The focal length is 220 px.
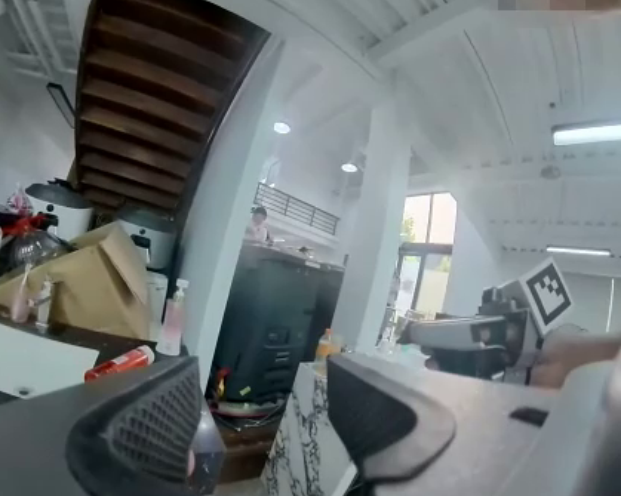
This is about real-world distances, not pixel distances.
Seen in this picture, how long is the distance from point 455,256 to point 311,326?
486.2cm

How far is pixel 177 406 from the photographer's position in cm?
6.5

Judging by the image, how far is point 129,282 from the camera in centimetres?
56.8

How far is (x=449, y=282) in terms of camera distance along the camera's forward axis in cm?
495.0

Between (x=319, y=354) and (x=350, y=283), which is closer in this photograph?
(x=319, y=354)

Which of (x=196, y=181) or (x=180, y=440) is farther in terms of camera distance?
(x=196, y=181)

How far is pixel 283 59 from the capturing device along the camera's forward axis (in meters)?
1.171

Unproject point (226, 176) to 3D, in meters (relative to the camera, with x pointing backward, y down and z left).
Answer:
(-1.353, -0.475, 0.543)

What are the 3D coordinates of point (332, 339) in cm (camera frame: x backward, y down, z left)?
(-105.4, 44.6, -11.7)

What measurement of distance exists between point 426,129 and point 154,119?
2.612 m

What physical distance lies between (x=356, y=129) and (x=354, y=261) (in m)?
1.719

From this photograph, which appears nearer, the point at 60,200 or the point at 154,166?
the point at 60,200

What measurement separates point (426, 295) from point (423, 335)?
18.314 feet

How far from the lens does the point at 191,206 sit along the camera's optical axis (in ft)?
8.457

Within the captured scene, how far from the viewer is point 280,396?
1280 mm

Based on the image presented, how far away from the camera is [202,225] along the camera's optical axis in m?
1.570

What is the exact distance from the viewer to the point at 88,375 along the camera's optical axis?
27.9 centimetres
